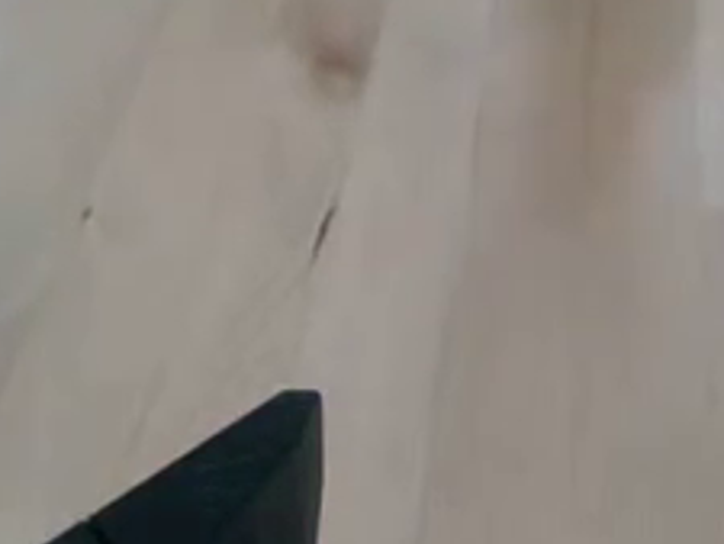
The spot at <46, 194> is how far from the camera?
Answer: The camera is 15.9 inches from the spot at <46, 194>.
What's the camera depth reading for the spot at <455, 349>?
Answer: It's about 14.3 inches away.
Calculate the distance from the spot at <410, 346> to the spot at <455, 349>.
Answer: roughly 0.6 inches
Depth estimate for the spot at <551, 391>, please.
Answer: 14.0 inches from the camera.
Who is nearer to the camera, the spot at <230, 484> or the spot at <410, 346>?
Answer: It's the spot at <230, 484>.
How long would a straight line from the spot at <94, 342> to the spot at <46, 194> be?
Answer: It comes to 2.8 inches.
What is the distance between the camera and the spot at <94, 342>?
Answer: Close to 14.4 inches.
